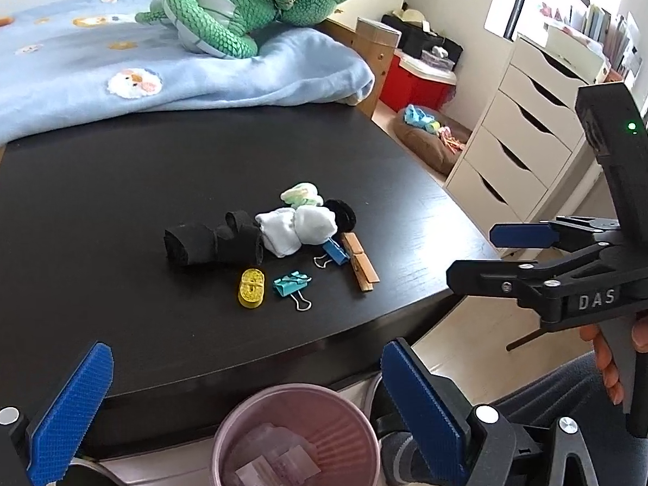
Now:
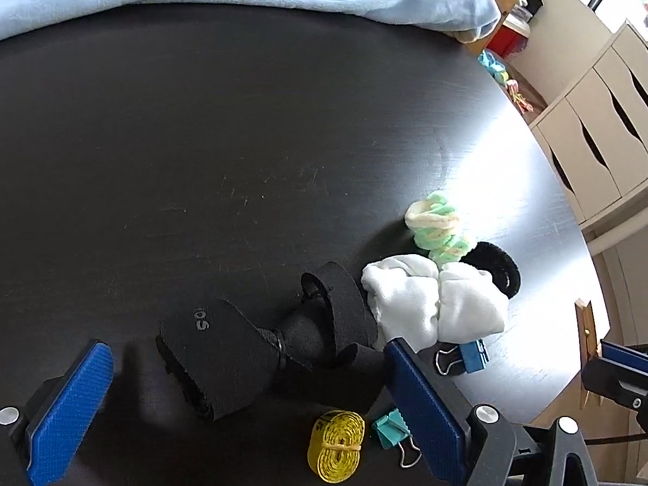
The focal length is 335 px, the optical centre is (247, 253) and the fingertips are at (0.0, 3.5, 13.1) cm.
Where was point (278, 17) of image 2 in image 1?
[220, 113]
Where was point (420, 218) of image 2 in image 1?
[287, 192]
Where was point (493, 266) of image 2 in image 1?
[338, 211]
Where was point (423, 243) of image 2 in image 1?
[288, 202]
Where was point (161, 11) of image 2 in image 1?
[150, 116]
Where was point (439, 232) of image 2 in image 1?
[297, 196]
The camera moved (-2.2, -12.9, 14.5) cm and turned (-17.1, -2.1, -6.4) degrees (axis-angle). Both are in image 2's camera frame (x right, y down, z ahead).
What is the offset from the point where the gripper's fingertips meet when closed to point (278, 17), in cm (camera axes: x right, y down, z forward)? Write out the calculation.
Match in image 1: (220, 113)
Lens distortion: too large to triangulate
Estimated depth ~ 23.5 cm
Right of the camera ~ 2.7 cm
Down from the camera ~ -20.3 cm
Offset = (right, down, depth) - fingertips = (2.7, -20.3, 23.5) - (0.0, 3.5, 13.1) = (2.7, -23.8, 10.4) cm
Between the fingers? no
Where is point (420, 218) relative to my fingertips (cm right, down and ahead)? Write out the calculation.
Match in image 1: (287, 192)
Lens distortion: noticeable, but triangulation still works here
With the camera's turn undone = (287, 192) rotated by (17.1, 2.1, 6.4) degrees = (318, 85)
Shift in y = 85 - 218 = -133 px
Pixels from centre = 85 - 253 = -168 px
Depth = (focal length * move down - pixels from centre * move ahead) / shift = (335 * (-12.9) - (-168) * 14.5) / (-133) = (-4321.5 - (-2436)) / (-133) = -1885.5 / (-133) = 14.2 cm
Right of the camera ~ 8.2 cm
Down from the camera ~ -1.6 cm
Offset = (right, down, depth) - fingertips = (8.2, -1.6, 14.2) - (0.0, 3.5, 13.1) = (8.2, -5.1, 1.1) cm
Between the fingers? no
